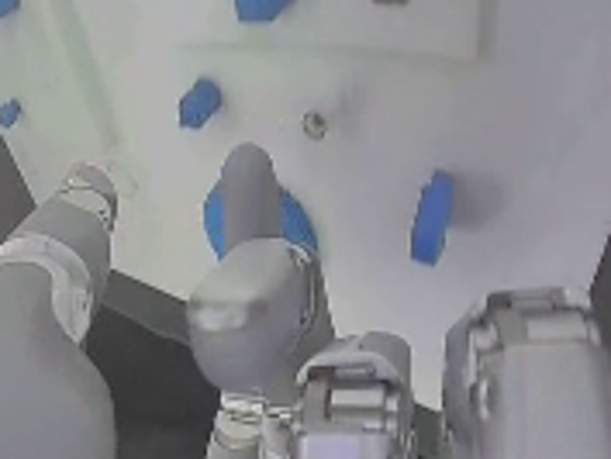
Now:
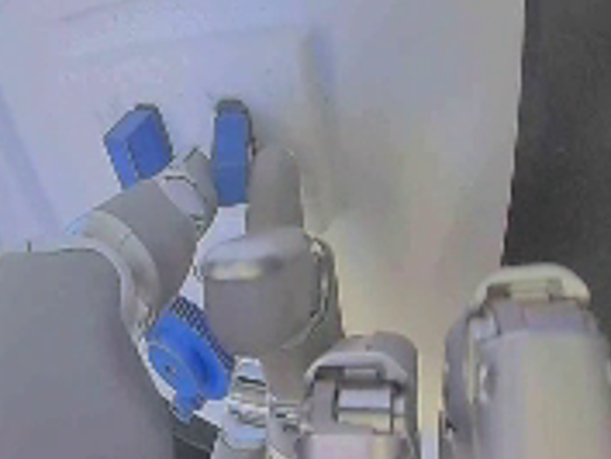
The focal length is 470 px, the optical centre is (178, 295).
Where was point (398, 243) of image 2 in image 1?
[546, 82]
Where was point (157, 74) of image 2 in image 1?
out of view
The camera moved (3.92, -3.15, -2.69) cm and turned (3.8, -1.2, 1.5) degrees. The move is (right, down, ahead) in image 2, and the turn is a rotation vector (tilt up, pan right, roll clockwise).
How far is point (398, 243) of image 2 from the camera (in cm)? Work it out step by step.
In image 1: (546, 82)
Lens distortion: too large to triangulate
Estimated depth ≈ 13.2 cm
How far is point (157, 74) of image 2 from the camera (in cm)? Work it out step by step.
In image 1: out of view, so can't triangulate
Estimated depth ≈ 14.7 cm
